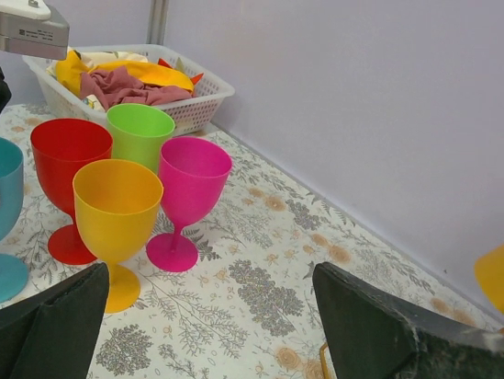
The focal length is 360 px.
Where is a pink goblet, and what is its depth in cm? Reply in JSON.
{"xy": [195, 166], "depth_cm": 46.0}
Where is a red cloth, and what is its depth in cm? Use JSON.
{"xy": [115, 86], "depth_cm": 62.6}
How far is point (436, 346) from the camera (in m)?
0.069
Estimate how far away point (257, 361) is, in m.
0.428
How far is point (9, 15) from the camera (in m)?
0.209
